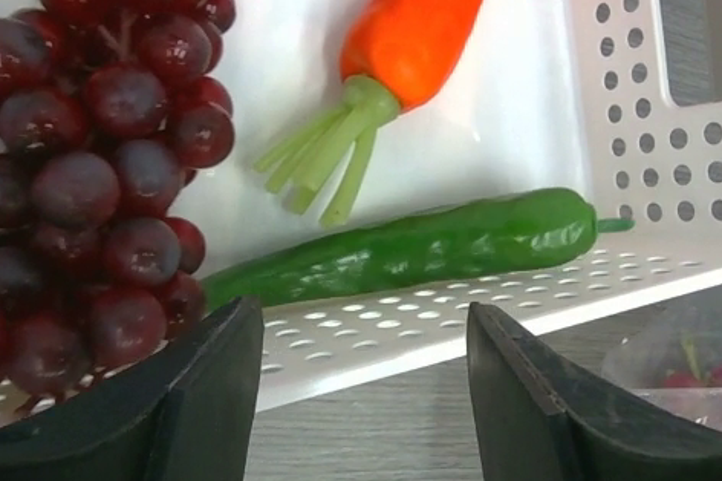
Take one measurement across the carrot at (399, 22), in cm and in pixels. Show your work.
True size: about 3.9 cm
Edge pixels: (369, 1), (457, 62)
Size in the image = sqrt((457 - 369)^2 + (62 - 1)^2) = 107 px
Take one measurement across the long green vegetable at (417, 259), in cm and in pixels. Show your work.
True size: about 2.6 cm
Edge pixels: (411, 216), (422, 284)
Size in the image = sqrt((422 - 411)^2 + (284 - 216)^2) = 69 px
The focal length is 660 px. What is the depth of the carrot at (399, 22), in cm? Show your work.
Distance from the camera = focal length * true size / size in the image = 660 * 3.9 / 107 = 24.1 cm
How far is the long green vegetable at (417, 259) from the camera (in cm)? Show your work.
Distance from the camera = focal length * true size / size in the image = 660 * 2.6 / 69 = 24.9 cm
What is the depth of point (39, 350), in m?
0.155
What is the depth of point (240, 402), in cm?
12.8
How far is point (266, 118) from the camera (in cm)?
25.3
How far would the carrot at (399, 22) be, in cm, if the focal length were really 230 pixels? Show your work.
Distance from the camera = focal length * true size / size in the image = 230 * 3.9 / 107 = 8.4 cm
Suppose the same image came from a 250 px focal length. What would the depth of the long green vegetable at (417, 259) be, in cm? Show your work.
Distance from the camera = focal length * true size / size in the image = 250 * 2.6 / 69 = 9.4 cm
